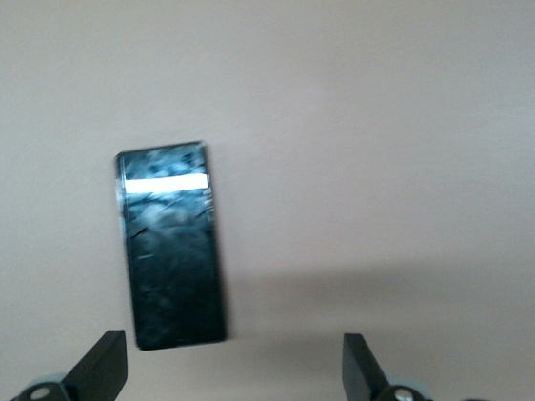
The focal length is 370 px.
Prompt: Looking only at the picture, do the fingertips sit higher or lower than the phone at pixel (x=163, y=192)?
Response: lower

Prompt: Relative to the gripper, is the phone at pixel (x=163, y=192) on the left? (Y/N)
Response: Y

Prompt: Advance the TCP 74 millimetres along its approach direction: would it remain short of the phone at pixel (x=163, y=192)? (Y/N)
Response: Y

